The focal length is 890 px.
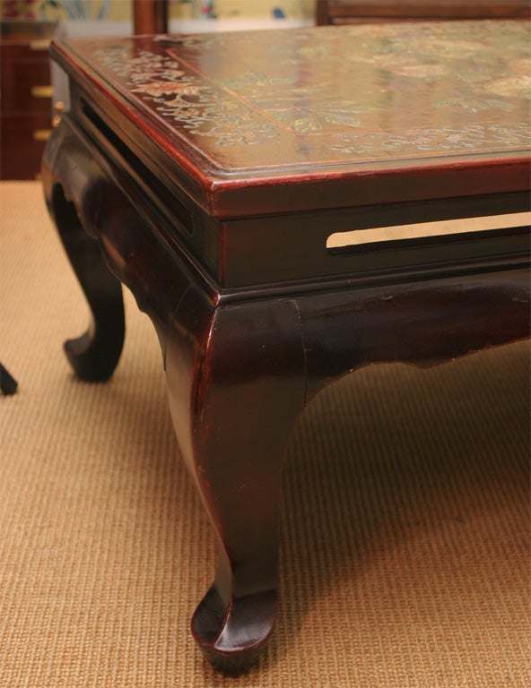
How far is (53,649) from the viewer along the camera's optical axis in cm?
97

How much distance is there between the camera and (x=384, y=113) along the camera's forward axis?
3.24ft

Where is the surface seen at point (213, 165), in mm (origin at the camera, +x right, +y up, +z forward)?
(-46, 156, 773)

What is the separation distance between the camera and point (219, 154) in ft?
2.64

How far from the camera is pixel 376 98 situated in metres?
1.07

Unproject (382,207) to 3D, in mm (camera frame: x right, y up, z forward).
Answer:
(106, 124, 806)

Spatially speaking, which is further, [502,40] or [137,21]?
[137,21]

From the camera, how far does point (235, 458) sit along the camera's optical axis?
829 mm

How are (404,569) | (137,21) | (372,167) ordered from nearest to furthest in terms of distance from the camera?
(372,167), (404,569), (137,21)

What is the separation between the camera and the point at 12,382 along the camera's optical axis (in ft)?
4.85

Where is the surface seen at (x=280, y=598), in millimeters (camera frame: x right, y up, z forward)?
(17, -301, 1048)

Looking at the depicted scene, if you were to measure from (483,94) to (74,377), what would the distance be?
0.84 metres

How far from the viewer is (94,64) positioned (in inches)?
48.2

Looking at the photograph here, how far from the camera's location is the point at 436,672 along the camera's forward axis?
95cm

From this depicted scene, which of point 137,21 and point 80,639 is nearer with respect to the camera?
point 80,639

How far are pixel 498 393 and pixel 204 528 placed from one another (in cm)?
61

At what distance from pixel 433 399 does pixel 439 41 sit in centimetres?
59

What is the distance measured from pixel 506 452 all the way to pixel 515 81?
0.55m

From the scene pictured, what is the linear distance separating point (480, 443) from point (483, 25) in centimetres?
77

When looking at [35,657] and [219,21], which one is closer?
[35,657]

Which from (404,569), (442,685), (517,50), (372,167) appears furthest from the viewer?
(517,50)

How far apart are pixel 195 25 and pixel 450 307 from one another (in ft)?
6.92

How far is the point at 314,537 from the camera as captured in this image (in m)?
1.16
